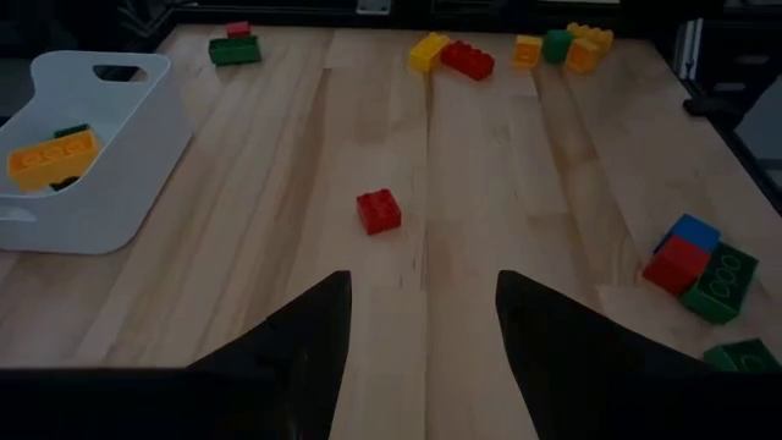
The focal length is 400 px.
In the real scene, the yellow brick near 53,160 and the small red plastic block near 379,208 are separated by 27.9 cm, point to point.
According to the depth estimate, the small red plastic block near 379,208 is 34.9 cm from the camera.
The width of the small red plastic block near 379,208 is 3.5 cm.
